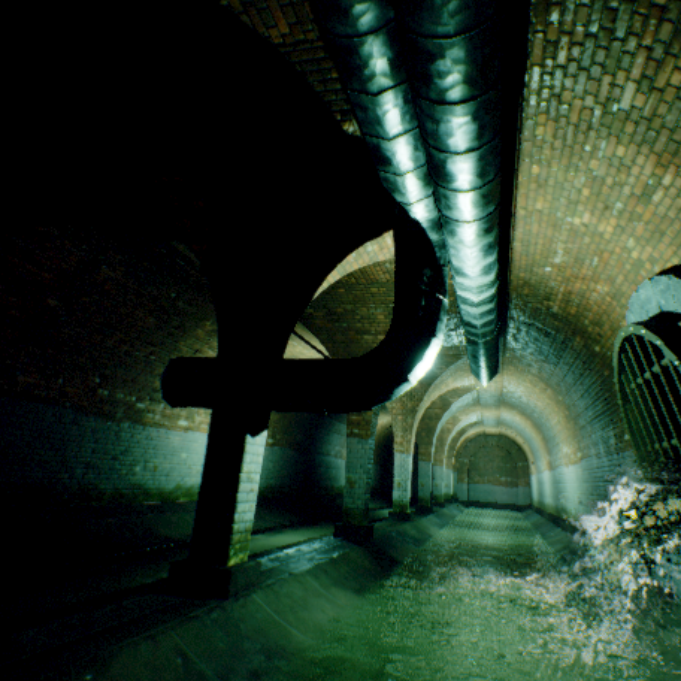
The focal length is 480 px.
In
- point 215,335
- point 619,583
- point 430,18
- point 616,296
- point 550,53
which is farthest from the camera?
point 215,335

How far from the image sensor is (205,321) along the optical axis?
10.9 metres

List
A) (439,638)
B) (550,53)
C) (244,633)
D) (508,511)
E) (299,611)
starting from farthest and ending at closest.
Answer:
(508,511) → (439,638) → (299,611) → (244,633) → (550,53)

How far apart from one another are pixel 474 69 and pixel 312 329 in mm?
7366

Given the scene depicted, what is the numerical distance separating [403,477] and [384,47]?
1264 centimetres

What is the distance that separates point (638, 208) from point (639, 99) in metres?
1.32

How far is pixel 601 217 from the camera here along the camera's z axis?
5027 millimetres

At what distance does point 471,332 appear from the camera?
770 centimetres

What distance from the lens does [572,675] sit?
4507mm

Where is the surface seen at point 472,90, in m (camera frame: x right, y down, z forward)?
(0.83, -1.56, 2.82)

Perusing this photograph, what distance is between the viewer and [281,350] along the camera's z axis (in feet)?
18.3

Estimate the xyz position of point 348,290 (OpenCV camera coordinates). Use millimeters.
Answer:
(175, -955, 8812)

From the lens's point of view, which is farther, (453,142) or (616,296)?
(616,296)

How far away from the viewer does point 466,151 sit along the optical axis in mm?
3354

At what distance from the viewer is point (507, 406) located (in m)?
20.2

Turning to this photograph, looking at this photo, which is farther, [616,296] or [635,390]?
[616,296]

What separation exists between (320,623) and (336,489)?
63.7 feet

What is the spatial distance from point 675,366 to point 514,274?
353cm

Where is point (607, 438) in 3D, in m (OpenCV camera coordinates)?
(5.18, 1.87, 9.10)

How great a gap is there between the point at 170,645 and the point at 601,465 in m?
9.14

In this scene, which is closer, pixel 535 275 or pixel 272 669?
pixel 272 669

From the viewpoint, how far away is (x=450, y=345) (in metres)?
11.5

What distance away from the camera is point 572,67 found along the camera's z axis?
353 cm
